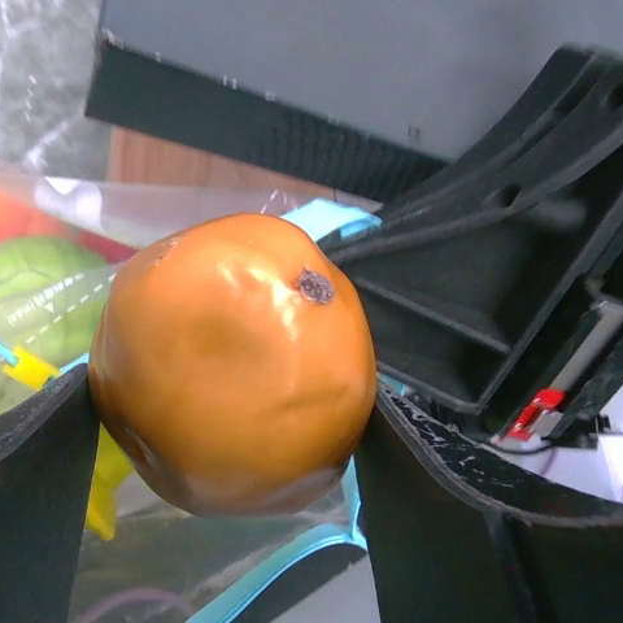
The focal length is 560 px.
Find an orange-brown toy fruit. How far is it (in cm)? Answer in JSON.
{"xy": [234, 375], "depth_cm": 9.8}
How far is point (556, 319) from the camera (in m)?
0.152
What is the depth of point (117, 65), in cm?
14.7
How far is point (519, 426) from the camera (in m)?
0.164
